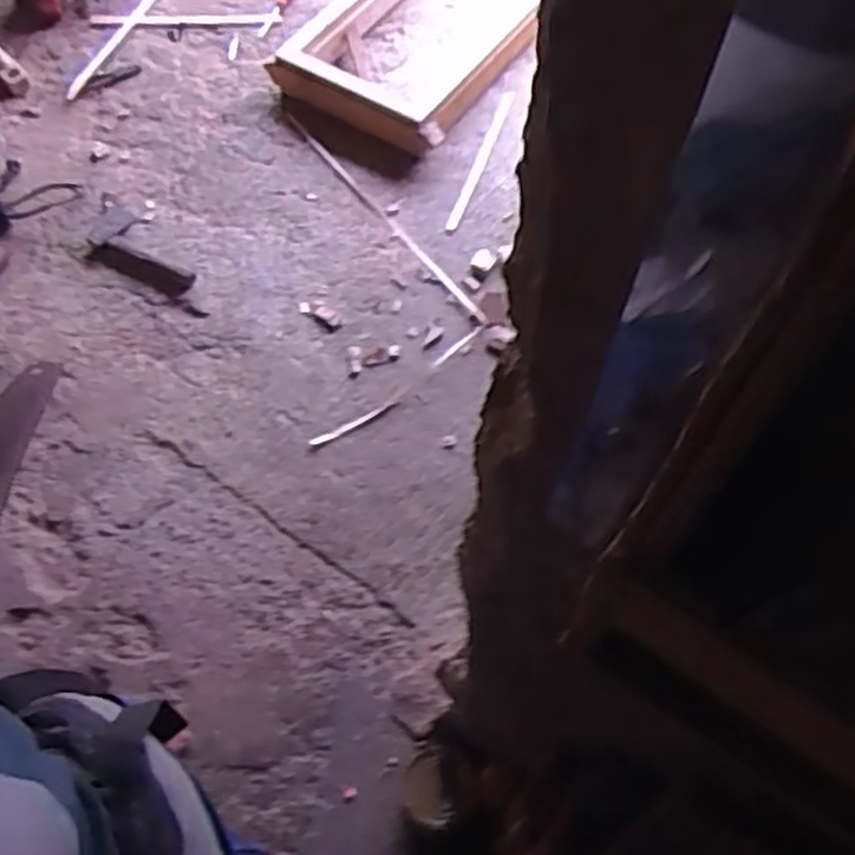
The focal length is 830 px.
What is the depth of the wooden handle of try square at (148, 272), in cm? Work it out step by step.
Opposite edges: (92, 247), (191, 288)
Actual span ≈ 23.7 cm
Apparent span = √((191 - 92)² + (288 - 247)²) = 107 px
Depth = focal length × actual span / apparent span = 830 × 23.7 / 107 = 183.8 cm
